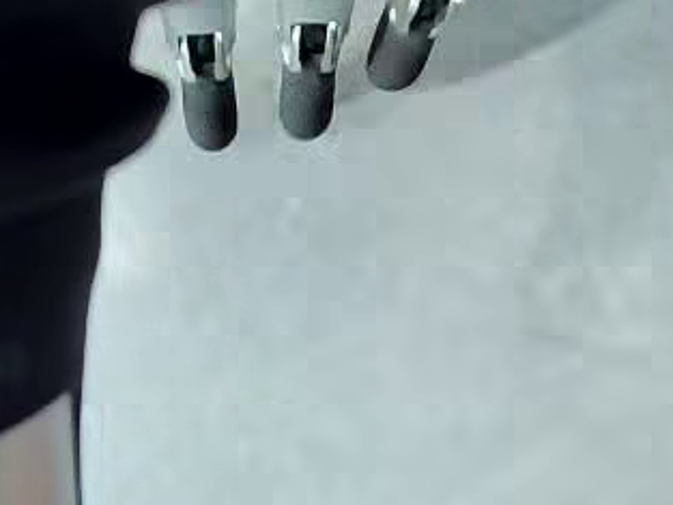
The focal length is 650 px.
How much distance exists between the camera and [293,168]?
7.96 inches

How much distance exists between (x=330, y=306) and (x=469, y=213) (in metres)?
0.05

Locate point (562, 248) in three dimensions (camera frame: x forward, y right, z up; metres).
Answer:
(0.212, 0.067, 0.002)

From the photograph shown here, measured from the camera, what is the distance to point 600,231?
21.5cm

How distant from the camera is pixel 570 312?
0.685 feet

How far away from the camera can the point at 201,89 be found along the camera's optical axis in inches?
6.55

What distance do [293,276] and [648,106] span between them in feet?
0.41

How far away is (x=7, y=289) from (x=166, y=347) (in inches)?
5.42

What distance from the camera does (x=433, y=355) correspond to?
20.0cm

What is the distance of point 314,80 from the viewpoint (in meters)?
0.17

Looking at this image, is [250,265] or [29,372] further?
[250,265]

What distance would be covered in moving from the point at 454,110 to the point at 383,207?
0.127ft

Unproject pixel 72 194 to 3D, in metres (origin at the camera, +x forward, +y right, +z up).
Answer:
(0.057, -0.024, 0.005)

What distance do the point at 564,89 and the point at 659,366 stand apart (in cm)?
8.8

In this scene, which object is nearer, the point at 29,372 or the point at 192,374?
the point at 29,372

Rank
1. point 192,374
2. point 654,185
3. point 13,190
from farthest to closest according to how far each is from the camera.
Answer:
1. point 654,185
2. point 192,374
3. point 13,190

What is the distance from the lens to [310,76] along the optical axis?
0.17m

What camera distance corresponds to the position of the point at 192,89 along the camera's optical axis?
16.6 centimetres

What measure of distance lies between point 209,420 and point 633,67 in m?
0.17

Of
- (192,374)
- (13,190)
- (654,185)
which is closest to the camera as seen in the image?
(13,190)

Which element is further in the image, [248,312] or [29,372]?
[248,312]

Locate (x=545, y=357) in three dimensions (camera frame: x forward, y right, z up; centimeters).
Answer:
(20.5, 6.0, -3.1)

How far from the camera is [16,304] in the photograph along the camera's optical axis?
2.18 inches
